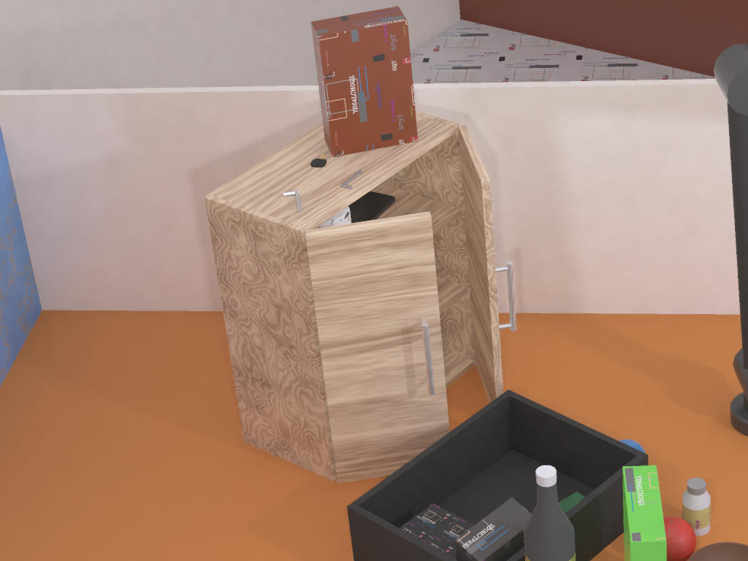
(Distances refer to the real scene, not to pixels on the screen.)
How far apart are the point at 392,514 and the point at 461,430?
18.9 cm

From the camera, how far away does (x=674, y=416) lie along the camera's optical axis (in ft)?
10.482

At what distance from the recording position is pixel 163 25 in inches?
211.20

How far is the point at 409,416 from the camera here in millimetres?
3063

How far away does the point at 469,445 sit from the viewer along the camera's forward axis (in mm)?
3051

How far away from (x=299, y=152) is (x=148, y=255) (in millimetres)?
615

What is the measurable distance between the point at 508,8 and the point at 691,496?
380.0 centimetres

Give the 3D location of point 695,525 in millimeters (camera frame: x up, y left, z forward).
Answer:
(-399, -523, 2908)

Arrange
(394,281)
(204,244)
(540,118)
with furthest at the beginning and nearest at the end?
(204,244) → (540,118) → (394,281)

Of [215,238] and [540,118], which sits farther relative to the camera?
[540,118]

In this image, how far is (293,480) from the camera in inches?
123.64

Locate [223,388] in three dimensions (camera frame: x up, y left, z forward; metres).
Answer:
(-0.206, 0.286, 3.395)

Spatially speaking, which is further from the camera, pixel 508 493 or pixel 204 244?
pixel 204 244

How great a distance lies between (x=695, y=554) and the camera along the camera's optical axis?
2.824 meters

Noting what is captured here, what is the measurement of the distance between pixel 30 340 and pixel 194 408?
1.480 feet

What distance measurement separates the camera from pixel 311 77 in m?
6.002

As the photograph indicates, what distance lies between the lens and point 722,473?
10.002 ft
